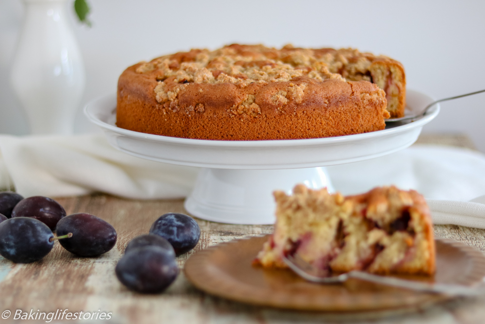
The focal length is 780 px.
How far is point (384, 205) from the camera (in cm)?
54.0
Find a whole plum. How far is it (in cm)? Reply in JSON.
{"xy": [147, 269], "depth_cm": 54.1}
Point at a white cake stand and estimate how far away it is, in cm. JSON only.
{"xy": [256, 161], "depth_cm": 64.9}
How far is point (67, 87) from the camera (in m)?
0.93
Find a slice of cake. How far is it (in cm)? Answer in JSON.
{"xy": [353, 231], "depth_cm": 54.7}
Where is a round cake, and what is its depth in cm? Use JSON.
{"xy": [260, 93], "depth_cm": 66.5}
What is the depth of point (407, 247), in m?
0.54
